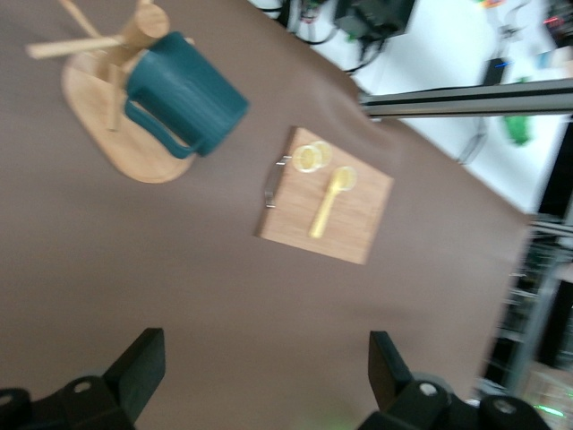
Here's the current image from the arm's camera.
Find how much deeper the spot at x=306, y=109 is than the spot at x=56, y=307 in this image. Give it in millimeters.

194 millimetres

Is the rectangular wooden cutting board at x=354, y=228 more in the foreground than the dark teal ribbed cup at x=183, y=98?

No

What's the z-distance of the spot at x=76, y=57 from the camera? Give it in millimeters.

478 millimetres

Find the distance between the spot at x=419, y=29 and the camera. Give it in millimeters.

891 millimetres

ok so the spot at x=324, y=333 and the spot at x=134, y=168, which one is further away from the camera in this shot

The spot at x=324, y=333

